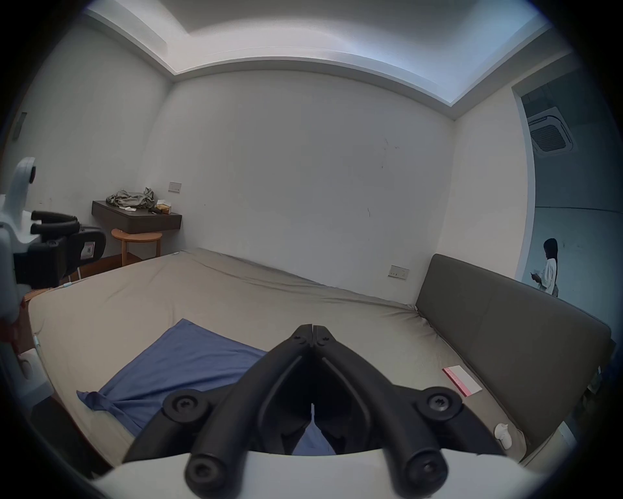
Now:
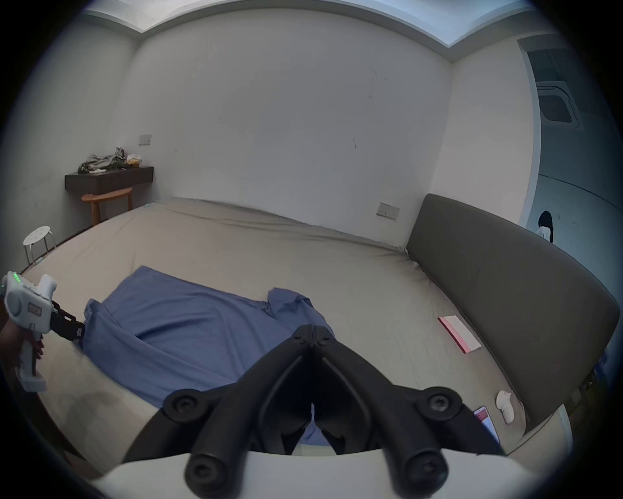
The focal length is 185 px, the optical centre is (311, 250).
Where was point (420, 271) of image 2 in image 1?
[428, 327]
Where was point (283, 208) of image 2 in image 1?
[303, 269]
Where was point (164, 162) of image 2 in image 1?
[192, 212]
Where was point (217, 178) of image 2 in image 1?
[243, 237]
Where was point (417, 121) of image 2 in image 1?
[424, 186]
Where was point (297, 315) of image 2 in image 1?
hidden
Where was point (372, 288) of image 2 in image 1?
[385, 346]
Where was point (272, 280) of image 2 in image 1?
hidden
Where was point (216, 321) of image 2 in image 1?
hidden
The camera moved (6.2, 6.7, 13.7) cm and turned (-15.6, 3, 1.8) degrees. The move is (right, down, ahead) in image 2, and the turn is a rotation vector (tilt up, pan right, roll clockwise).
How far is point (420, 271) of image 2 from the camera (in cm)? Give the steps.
Match in image 1: (428, 327)
Lens distortion: too large to triangulate
Depth ≈ 106.8 cm
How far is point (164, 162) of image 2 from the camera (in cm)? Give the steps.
Match in image 1: (192, 212)
Lens distortion: too large to triangulate
Depth ≈ 112.1 cm
